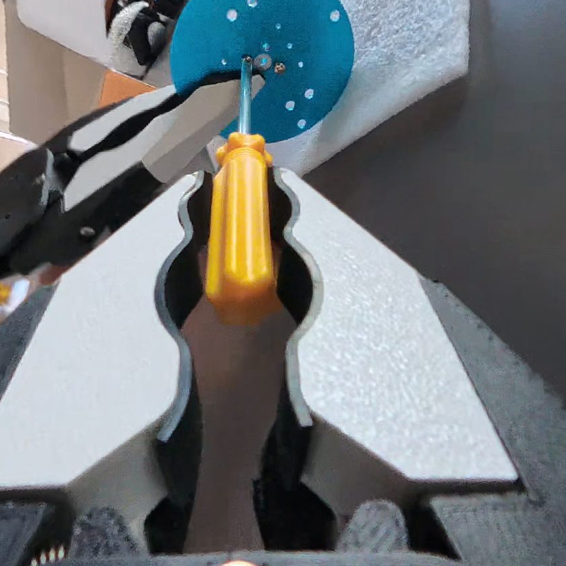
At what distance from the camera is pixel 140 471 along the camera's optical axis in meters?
0.071

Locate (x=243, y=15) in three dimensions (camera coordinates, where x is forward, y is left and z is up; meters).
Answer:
(0.209, 0.017, 0.111)

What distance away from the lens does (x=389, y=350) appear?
0.084 metres

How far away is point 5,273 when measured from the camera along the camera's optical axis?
0.239m

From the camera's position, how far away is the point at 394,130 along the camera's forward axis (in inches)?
7.94

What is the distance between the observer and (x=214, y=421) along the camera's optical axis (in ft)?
0.943

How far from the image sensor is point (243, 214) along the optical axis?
12.9 cm

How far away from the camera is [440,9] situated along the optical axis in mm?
186

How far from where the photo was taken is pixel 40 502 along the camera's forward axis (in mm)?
64

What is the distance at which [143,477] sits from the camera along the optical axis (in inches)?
2.84
